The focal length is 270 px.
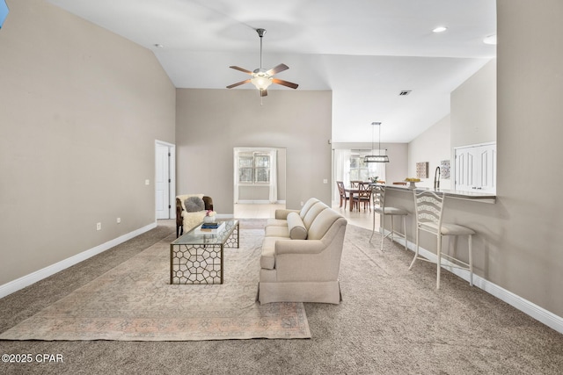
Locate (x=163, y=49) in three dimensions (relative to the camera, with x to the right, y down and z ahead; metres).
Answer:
(-2.30, -2.68, 5.20)

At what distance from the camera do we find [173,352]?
1804 mm

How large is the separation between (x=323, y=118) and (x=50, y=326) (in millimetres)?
6532

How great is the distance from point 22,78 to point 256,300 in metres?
3.37

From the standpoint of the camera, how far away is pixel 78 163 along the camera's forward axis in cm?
365

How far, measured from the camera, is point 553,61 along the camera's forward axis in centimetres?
213

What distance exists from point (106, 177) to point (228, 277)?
9.01 ft

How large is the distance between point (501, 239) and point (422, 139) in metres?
8.62

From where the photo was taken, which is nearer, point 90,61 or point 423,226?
point 423,226

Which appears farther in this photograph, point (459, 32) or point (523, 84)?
point (459, 32)

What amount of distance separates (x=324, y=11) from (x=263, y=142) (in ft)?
13.2

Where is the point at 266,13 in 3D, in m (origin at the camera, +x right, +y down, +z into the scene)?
(-0.19, -2.29, 3.52)

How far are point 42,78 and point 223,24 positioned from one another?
7.59 ft

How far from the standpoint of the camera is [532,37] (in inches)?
91.3

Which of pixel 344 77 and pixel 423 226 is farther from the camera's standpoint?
pixel 344 77

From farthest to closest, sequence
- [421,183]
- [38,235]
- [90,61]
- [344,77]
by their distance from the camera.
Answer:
[421,183]
[344,77]
[90,61]
[38,235]

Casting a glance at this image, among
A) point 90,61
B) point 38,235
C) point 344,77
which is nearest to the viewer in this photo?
point 38,235

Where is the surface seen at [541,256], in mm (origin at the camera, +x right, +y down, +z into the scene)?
(2160, 570, 2225)

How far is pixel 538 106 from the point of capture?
2270 mm

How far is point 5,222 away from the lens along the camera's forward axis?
269cm

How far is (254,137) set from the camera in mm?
7133

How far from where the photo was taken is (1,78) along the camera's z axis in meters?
2.63

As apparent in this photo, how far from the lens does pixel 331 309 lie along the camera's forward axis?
239cm
